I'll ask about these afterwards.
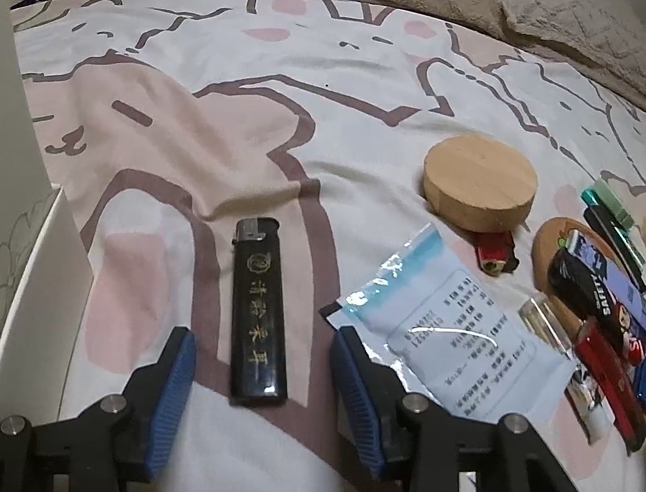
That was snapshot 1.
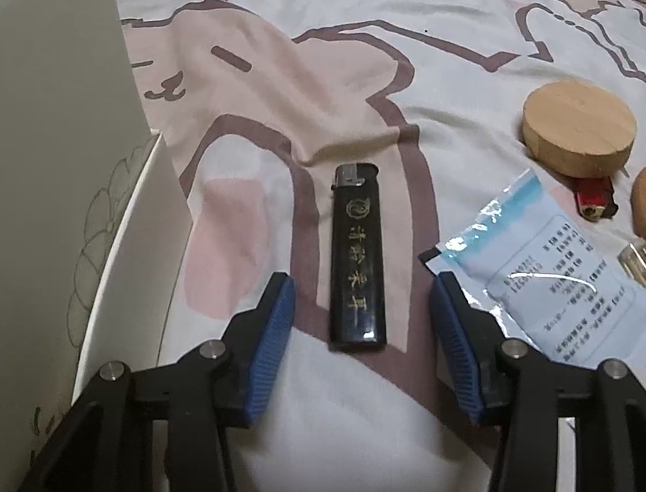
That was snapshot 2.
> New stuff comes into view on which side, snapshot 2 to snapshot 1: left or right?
right
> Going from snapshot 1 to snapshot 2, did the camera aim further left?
yes
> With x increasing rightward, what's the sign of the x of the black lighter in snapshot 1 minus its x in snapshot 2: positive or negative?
negative
